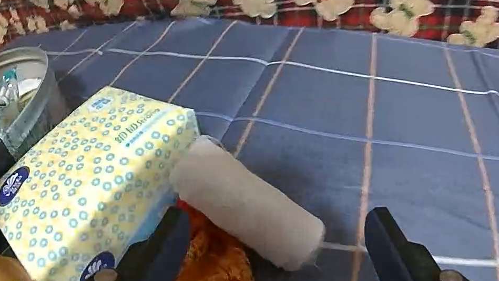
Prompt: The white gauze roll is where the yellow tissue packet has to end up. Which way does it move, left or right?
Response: right

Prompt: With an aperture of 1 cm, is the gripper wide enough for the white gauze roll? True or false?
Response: False.

